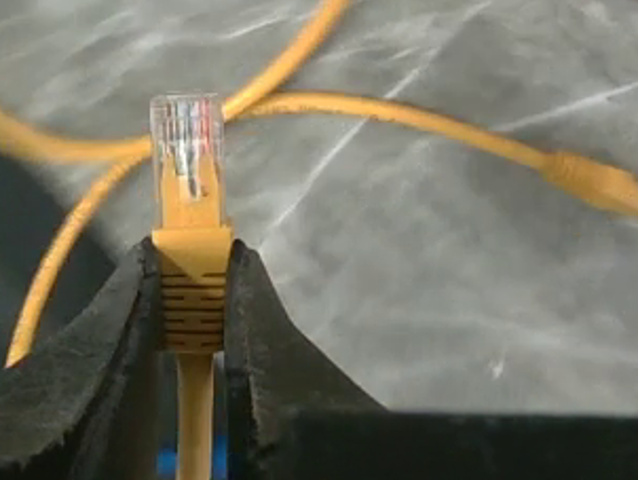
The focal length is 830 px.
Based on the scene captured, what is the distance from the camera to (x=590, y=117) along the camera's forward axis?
25.4 cm

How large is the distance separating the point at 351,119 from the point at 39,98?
0.11 metres

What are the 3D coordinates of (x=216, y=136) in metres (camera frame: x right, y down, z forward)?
(-0.016, -0.017, 0.131)

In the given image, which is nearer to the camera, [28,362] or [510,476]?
[510,476]

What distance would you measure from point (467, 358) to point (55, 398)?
0.23 metres

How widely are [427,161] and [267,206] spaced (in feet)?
0.18

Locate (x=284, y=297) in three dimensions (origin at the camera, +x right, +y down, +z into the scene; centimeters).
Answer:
(-1.3, 1.9, 29.2)

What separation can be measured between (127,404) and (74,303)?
0.23 m

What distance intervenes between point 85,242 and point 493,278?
140mm

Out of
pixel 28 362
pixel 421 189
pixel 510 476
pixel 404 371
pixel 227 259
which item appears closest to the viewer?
pixel 510 476

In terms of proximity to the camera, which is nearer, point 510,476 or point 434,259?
point 510,476

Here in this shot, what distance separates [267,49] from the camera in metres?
0.26

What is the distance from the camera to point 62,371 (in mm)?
88

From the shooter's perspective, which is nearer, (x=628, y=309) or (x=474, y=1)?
(x=474, y=1)

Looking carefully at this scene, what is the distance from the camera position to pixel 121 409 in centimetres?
7.7

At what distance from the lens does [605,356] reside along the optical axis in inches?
11.25

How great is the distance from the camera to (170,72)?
0.868 feet

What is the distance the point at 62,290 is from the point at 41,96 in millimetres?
73

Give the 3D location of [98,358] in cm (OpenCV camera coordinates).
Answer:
(-2.4, 1.3, 9.1)

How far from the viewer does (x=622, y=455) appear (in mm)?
35

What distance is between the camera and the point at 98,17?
0.26 meters

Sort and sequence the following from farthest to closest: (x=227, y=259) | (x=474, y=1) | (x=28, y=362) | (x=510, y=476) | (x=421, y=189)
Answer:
(x=421, y=189), (x=474, y=1), (x=227, y=259), (x=28, y=362), (x=510, y=476)

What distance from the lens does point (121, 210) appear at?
28.7cm
